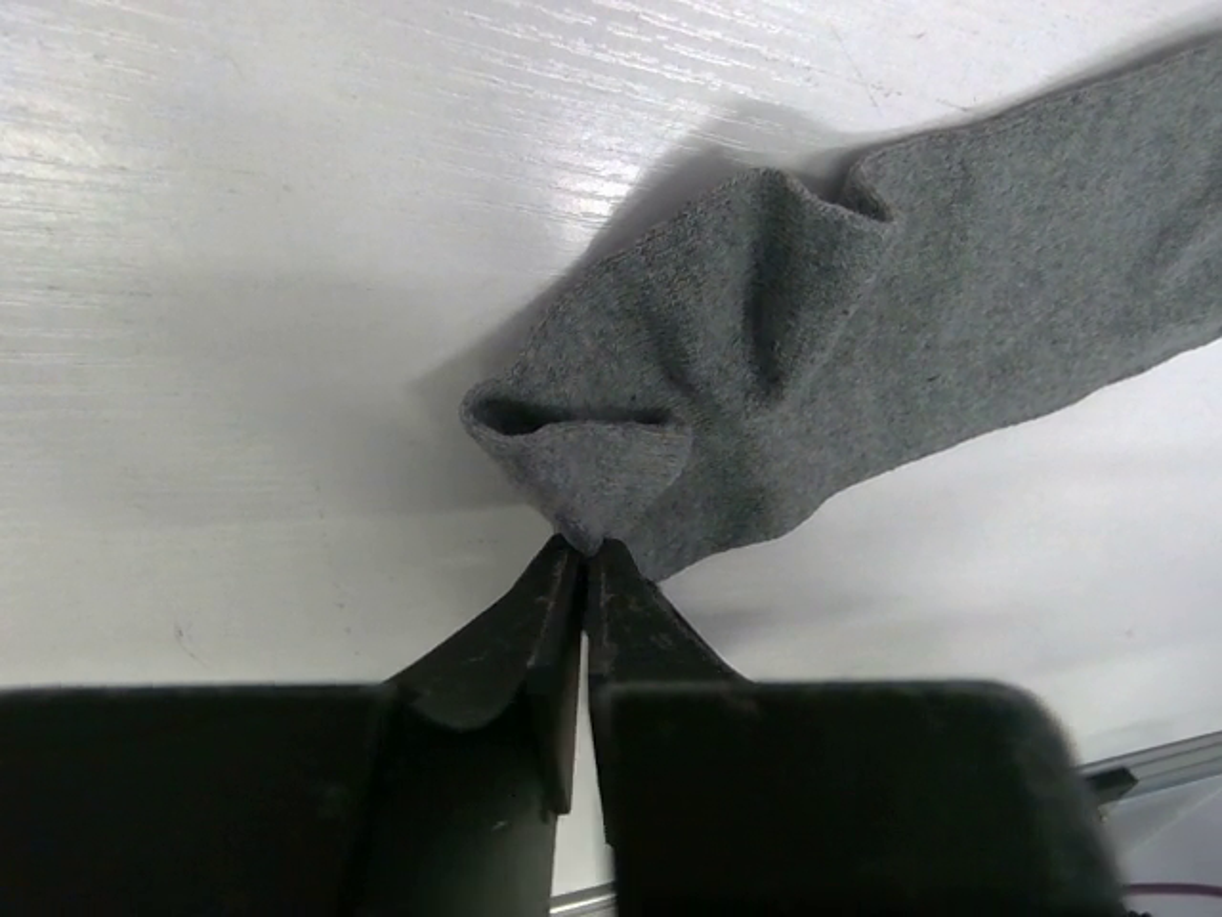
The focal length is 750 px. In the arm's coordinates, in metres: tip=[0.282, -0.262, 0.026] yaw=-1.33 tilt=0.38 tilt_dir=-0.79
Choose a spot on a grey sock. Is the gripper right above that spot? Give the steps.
Grey sock: at (787, 344)
Going straight down, the gripper lands at: (564, 498)
Gap right in the picture ≈ 0.041 m
Gap up in the picture ≈ 0.036 m
Picture right, in the arm's axes = (cos(yaw), sin(yaw)) = (cos(-1.33), sin(-1.33)) = (0.238, -0.971)
Picture up, in the arm's axes = (-sin(yaw), cos(yaw)) = (0.971, 0.238)
Move = gap right × picture right + gap up × picture up = 0.041 × (0.238, -0.971) + 0.036 × (0.971, 0.238) = (0.045, -0.031) m
New position = tip + move = (0.282, -0.262) + (0.045, -0.031) = (0.327, -0.293) m
Length of the move = √(0.045² + (-0.031)²) = 0.055 m
Lined up (within 0.02 m)? 0.055 ≥ 0.02, so no
